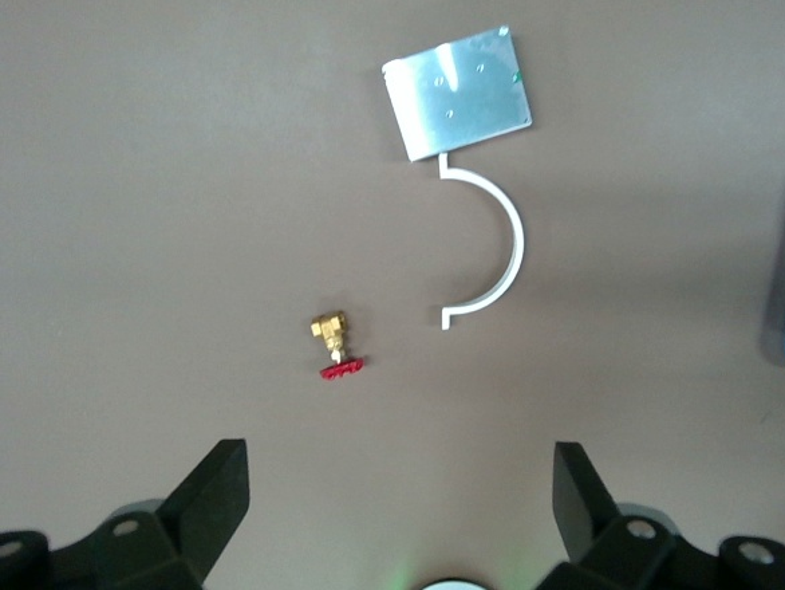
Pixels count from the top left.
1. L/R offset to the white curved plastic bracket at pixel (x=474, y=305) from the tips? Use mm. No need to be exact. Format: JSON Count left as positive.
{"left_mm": -57}
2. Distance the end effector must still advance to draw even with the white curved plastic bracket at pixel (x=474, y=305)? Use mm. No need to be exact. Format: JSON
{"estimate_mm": 428}
